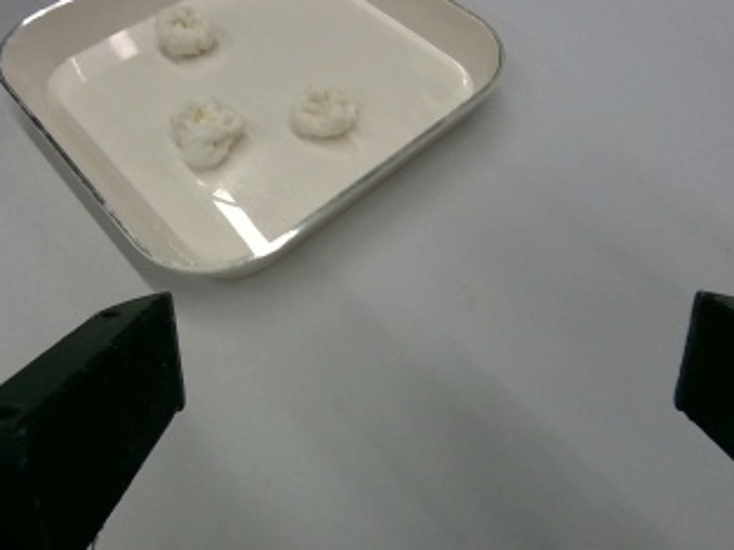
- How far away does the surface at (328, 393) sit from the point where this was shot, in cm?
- 14.6 cm
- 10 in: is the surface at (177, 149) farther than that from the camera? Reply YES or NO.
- NO
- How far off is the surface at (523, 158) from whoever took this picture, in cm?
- 18.5 cm
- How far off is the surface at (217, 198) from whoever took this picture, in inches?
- 6.9 in
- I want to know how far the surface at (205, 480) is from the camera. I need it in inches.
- 5.3 in
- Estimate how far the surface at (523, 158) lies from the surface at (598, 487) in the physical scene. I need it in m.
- 0.112 m
